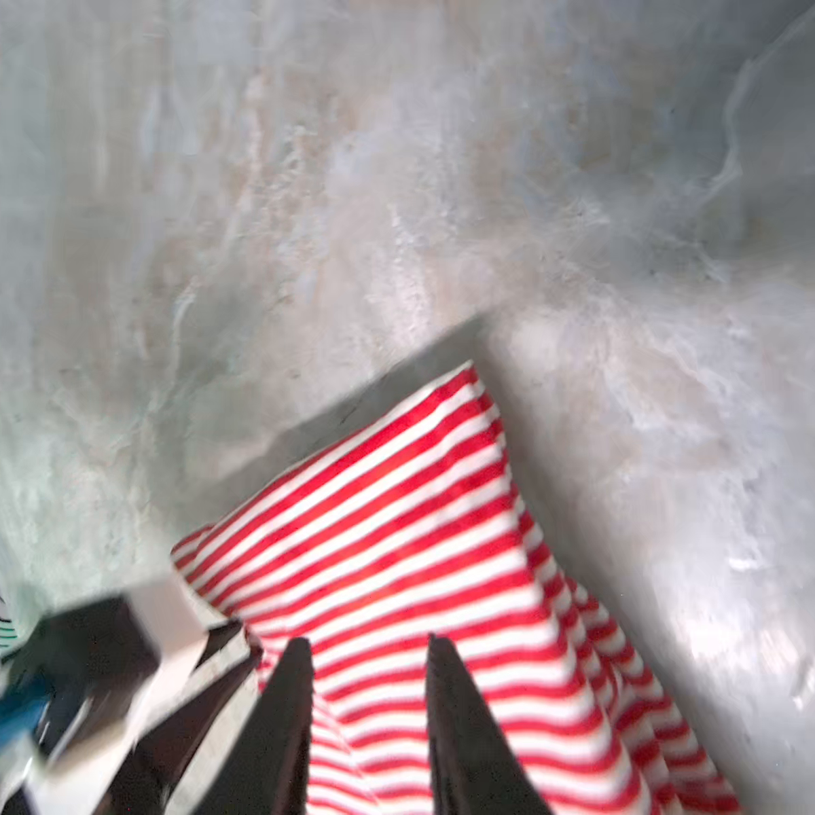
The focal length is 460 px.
Query: Can you tell me the distance from the gripper's fingers to the striped cloth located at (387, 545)? Use a full sentence.
Result: Measured from the fingertips, the striped cloth is 71 millimeters away.
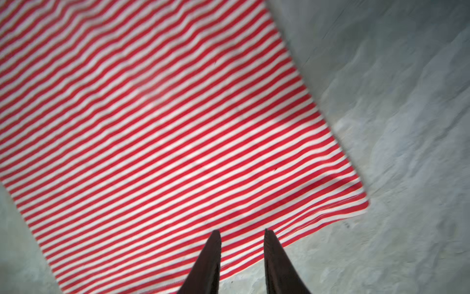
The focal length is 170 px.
Query: Can you tell me the distance from the gripper's fingers to the striped cloth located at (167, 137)? Use a full sentence.
Result: Measured from the fingertips, the striped cloth is 138 millimeters away.
